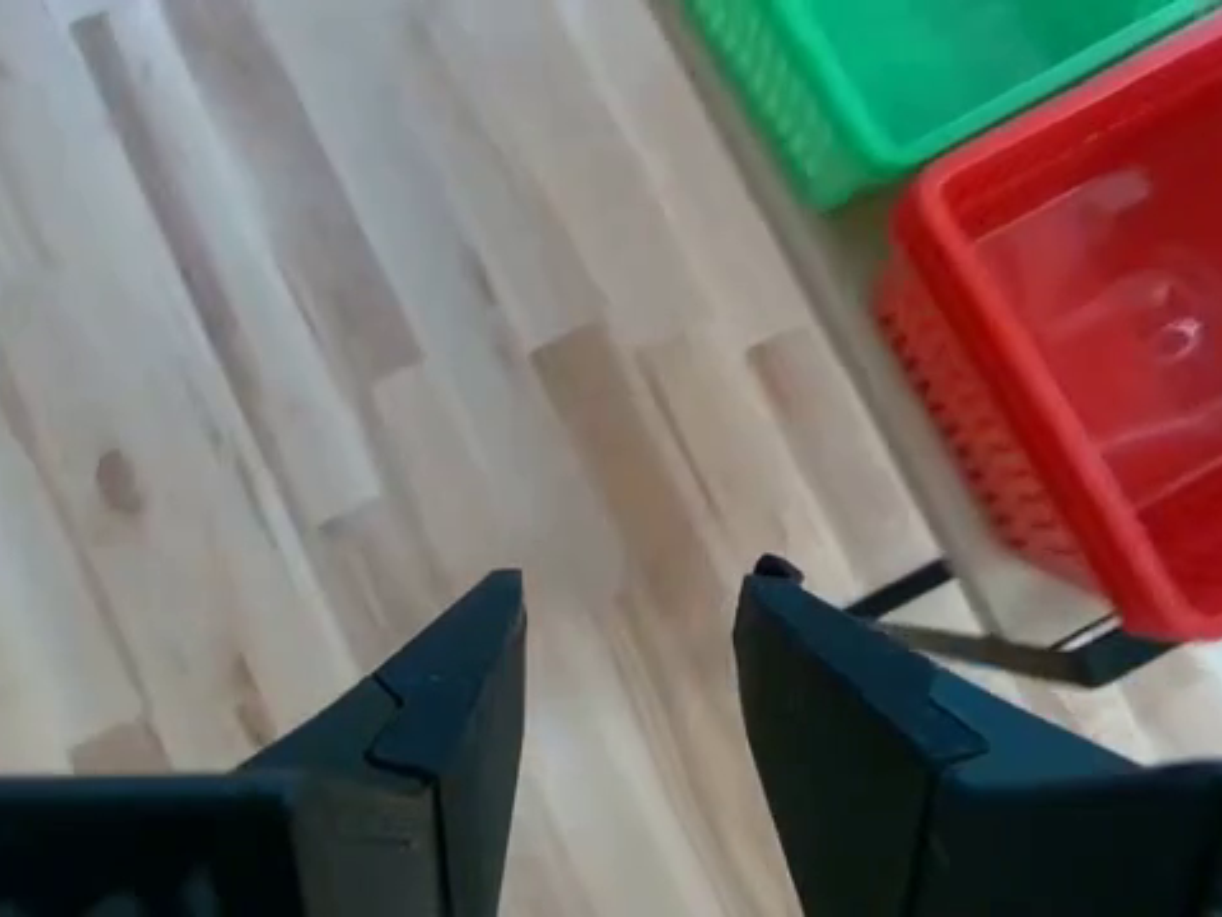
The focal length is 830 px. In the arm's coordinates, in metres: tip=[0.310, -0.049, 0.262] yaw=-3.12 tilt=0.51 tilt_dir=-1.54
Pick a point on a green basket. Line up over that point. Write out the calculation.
Green basket: at (930, 49)
Going straight down, the gripper lands at: (581, 595)
Offset right in the image ≈ 0.108 m
Offset up in the image ≈ 0.170 m
Image right, in the arm's axes = (cos(yaw), sin(yaw)) = (cos(-3.12), sin(-3.12)) = (-1.000, -0.022)
Image up, in the arm's axes = (-sin(yaw), cos(yaw)) = (0.022, -1.000)
Move = offset right · image right + offset up · image up = 0.108 · (-1.000, -0.022) + 0.170 · (0.022, -1.000) = (-0.104, -0.172) m
Target = tip + move = (0.310, -0.049) + (-0.104, -0.172) = (0.206, -0.221) m
Length of the move = √((-0.104)² + (-0.172)²) = 0.201 m
Already lined up (within 0.02 m)? 0.201 ≥ 0.02, so no
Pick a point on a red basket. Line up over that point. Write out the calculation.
Red basket: at (1121, 281)
Going straight down, the gripper lands at: (581, 595)
Offset right in the image ≈ 0.152 m
Offset up in the image ≈ 0.089 m
Image right, in the arm's axes = (cos(yaw), sin(yaw)) = (cos(-3.12), sin(-3.12)) = (-1.000, -0.022)
Image up, in the arm's axes = (-sin(yaw), cos(yaw)) = (0.022, -1.000)
Move = offset right · image right + offset up · image up = 0.152 · (-1.000, -0.022) + 0.089 · (0.022, -1.000) = (-0.150, -0.092) m
Target = tip + move = (0.310, -0.049) + (-0.150, -0.092) = (0.160, -0.141) m
Length of the move = √((-0.150)² + (-0.092)²) = 0.176 m
Already lined up (within 0.02 m)? 0.176 ≥ 0.02, so no
